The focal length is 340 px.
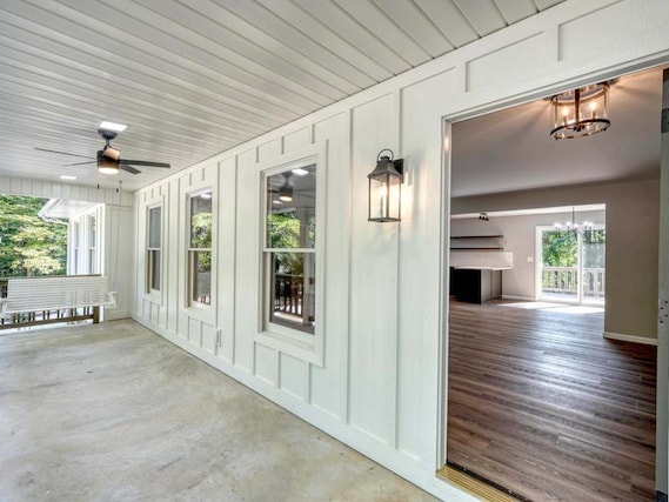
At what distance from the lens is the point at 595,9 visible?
1.61 metres

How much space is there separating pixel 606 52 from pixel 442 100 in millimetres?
759

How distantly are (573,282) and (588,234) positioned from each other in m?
1.33

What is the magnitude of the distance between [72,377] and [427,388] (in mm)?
3920

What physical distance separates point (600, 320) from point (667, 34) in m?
7.43

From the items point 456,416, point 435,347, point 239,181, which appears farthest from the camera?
point 239,181

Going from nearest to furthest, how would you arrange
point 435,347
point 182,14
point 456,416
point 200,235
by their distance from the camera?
point 182,14 < point 435,347 < point 456,416 < point 200,235

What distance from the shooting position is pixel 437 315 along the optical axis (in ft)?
6.86

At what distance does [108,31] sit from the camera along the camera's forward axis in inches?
70.5

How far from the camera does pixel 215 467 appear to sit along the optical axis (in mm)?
2272

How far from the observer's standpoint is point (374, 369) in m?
2.45

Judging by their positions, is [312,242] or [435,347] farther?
[312,242]

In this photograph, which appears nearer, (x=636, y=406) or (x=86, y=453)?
(x=86, y=453)

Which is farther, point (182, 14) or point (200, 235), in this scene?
point (200, 235)

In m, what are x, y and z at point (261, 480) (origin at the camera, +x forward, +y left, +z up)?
(2.16, 0.47, -1.47)

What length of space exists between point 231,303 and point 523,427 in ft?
9.80

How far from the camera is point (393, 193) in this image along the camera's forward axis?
2.31 m

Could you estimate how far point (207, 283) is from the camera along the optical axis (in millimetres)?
4520

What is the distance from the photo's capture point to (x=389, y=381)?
2.36 m

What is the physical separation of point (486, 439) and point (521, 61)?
2.54 metres

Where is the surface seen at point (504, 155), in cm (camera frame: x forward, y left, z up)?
(442, -215, 121)

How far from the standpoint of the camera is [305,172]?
122 inches

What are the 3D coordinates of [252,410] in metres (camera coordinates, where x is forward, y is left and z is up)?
(3.09, 0.76, -1.47)
